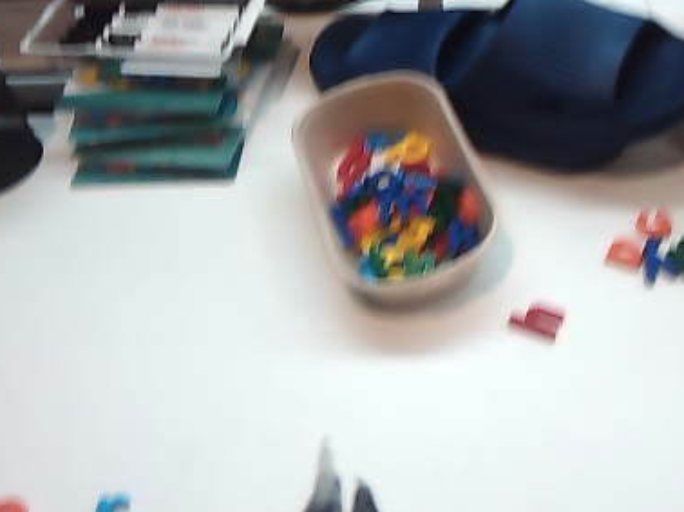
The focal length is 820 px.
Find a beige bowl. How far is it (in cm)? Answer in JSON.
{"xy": [393, 100], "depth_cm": 63.0}
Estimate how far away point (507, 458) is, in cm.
46.5
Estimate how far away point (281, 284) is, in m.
0.565
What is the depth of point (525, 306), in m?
0.538
